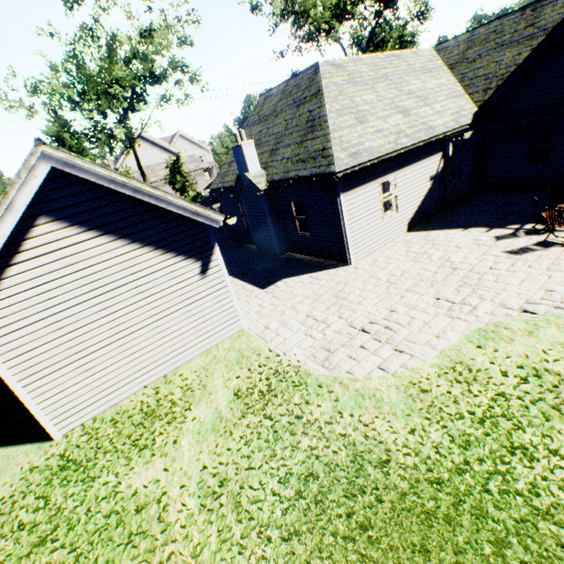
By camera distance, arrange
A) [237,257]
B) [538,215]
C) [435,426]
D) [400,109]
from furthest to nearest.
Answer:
[237,257] → [400,109] → [538,215] → [435,426]

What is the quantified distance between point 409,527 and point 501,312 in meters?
5.24

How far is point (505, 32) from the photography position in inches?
603

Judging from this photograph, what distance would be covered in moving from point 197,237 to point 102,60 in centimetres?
1787

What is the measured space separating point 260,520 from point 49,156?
22.7 feet

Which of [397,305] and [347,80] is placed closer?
[397,305]

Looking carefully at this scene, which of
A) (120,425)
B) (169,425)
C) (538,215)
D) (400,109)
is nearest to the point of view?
(169,425)

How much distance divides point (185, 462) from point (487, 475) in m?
4.77

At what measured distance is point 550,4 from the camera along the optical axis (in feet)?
46.4

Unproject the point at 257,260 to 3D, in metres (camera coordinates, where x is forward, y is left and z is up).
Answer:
(14.52, 1.23, 1.04)

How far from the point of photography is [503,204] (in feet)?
42.3

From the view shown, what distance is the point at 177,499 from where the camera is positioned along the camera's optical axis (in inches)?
186

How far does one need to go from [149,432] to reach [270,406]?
2591 mm

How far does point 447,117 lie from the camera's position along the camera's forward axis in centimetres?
1337

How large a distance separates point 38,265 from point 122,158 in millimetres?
47908

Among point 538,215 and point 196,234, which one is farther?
point 538,215

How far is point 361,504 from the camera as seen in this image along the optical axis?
3.94m

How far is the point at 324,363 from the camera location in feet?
22.0

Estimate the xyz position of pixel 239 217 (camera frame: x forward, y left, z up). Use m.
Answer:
(17.15, 2.47, 3.74)

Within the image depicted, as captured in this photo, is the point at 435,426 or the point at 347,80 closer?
the point at 435,426

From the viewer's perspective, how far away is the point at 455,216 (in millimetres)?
13049

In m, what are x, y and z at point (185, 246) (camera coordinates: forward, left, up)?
(7.50, 2.46, 0.91)

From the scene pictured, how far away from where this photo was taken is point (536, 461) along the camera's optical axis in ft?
12.9
